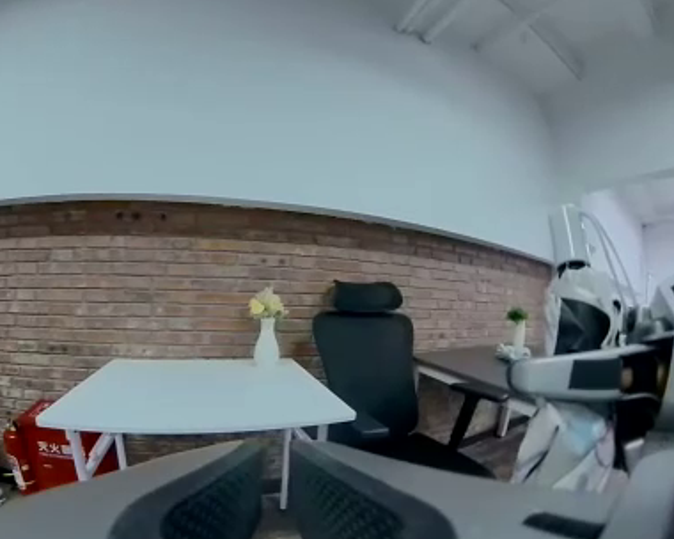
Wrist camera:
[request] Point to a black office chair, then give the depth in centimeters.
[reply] <366, 362>, 117 cm
